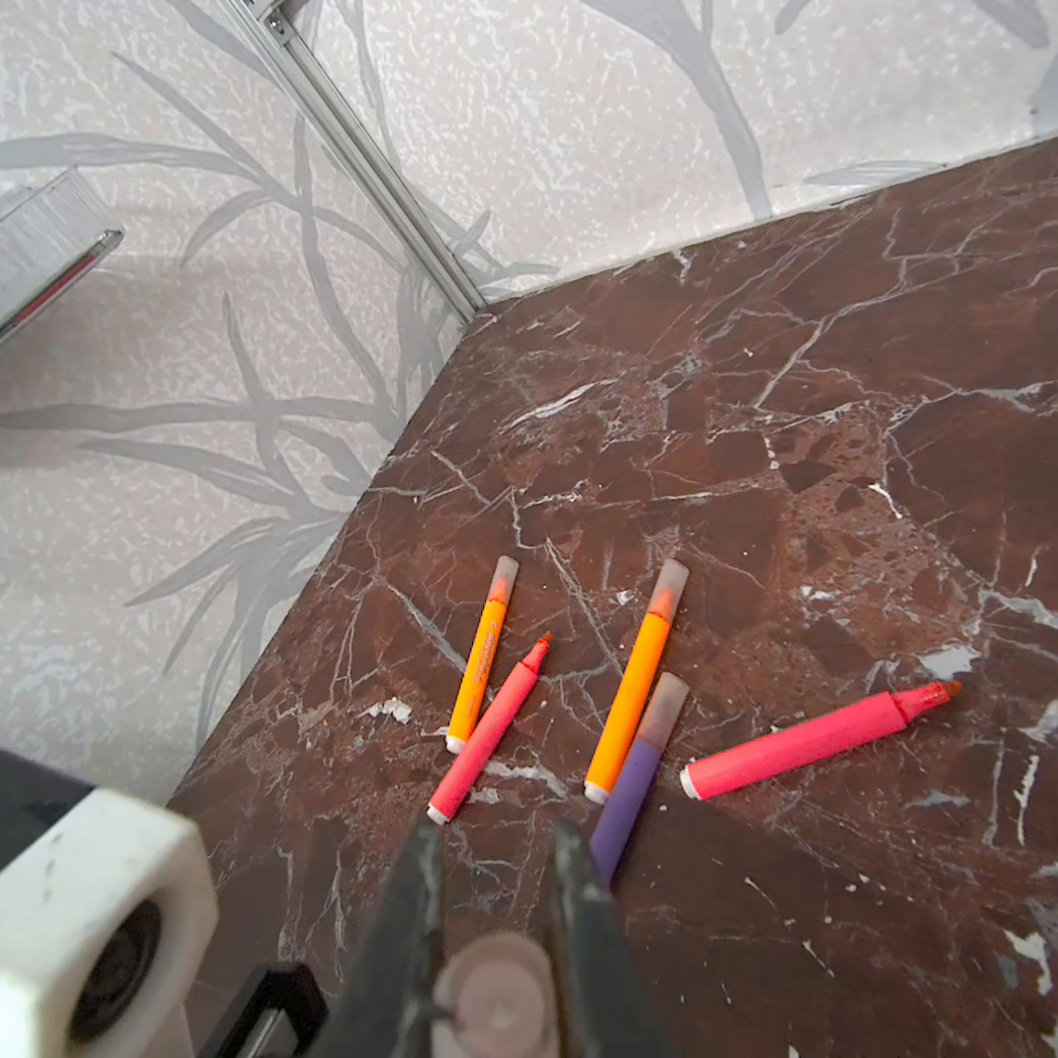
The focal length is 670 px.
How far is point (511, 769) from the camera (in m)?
0.392
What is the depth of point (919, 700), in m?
0.279
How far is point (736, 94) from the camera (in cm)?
56.0
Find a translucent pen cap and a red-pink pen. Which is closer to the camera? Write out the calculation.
Translucent pen cap: pixel (671, 693), depth ≈ 34.8 cm
Red-pink pen: pixel (882, 714), depth ≈ 28.2 cm
Compare the depths: 28.2 < 34.8
Closer: red-pink pen
